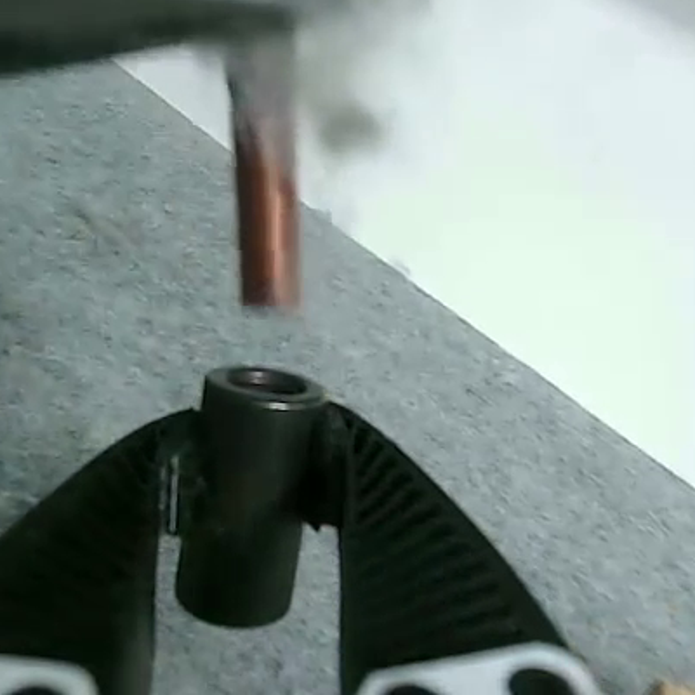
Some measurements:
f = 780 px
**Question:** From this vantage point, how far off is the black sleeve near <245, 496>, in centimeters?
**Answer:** It's about 11.5 cm away.

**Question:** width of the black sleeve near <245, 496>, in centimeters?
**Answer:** About 2.1 cm, judging by the image.

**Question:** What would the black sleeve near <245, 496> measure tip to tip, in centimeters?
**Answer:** 3.9 cm.

